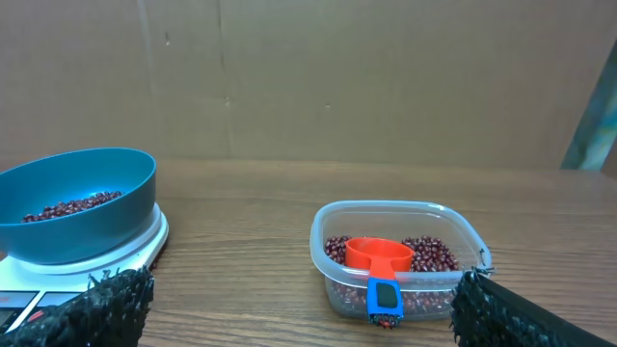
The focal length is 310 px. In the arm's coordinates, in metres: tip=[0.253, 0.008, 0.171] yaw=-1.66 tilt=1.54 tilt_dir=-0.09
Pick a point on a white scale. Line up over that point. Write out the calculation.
White scale: pixel (37, 285)
Going straight down, the gripper lands: below the image
Offset right in the image: about -0.260 m
Offset up in the image: about 0.148 m
Image right, in the arm's axes = (cos(yaw), sin(yaw)) = (cos(-1.66), sin(-1.66)) = (-0.089, -0.996)
Image up, in the arm's axes = (-sin(yaw), cos(yaw)) = (0.996, -0.089)
Move = offset right * image right + offset up * image up = -0.260 * (-0.089, -0.996) + 0.148 * (0.996, -0.089) = (0.171, 0.246) m
Target = tip + move = (0.253, 0.008) + (0.171, 0.246) = (0.424, 0.254) m
Distance to move = sqrt(0.171^2 + 0.246^2) = 0.300 m
Lined up already (within 0.02 m)? 0.300 >= 0.02, so no
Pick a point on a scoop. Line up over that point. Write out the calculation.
Scoop: pixel (388, 260)
Going straight down, the gripper lands: below the image
Offset right in the image: about 0.071 m
Offset up in the image: about 0.137 m
Image right, in the arm's axes = (cos(yaw), sin(yaw)) = (cos(-1.66), sin(-1.66)) = (-0.089, -0.996)
Image up, in the arm's axes = (-sin(yaw), cos(yaw)) = (0.996, -0.089)
Move = offset right * image right + offset up * image up = 0.071 * (-0.089, -0.996) + 0.137 * (0.996, -0.089) = (0.130, -0.083) m
Target = tip + move = (0.253, 0.008) + (0.130, -0.083) = (0.383, -0.075) m
Distance to move = sqrt(0.130^2 + (-0.083)^2) = 0.154 m
Lined up already (within 0.02 m)? 0.154 >= 0.02, so no
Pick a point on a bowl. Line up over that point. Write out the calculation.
Bowl: pixel (65, 177)
Going straight down, the gripper lands: below the image
Offset right in the image: about -0.303 m
Offset up in the image: about 0.272 m
Image right, in the arm's axes = (cos(yaw), sin(yaw)) = (cos(-1.66), sin(-1.66)) = (-0.089, -0.996)
Image up, in the arm's axes = (-sin(yaw), cos(yaw)) = (0.996, -0.089)
Move = offset right * image right + offset up * image up = -0.303 * (-0.089, -0.996) + 0.272 * (0.996, -0.089) = (0.298, 0.278) m
Target = tip + move = (0.253, 0.008) + (0.298, 0.278) = (0.551, 0.286) m
Distance to move = sqrt(0.298^2 + 0.278^2) = 0.408 m
Lined up already (within 0.02 m)? 0.408 >= 0.02, so no
